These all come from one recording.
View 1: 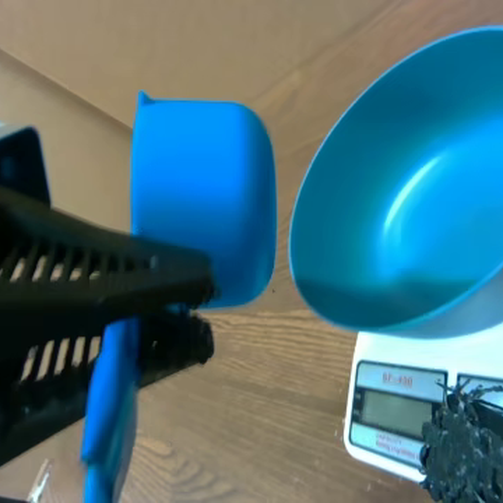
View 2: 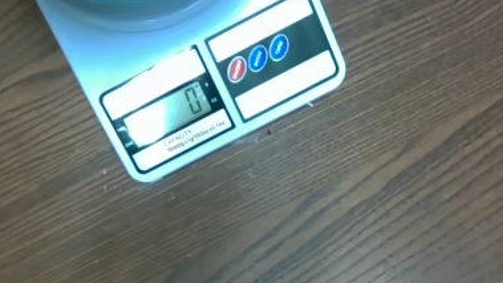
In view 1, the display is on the right.
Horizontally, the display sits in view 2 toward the left.
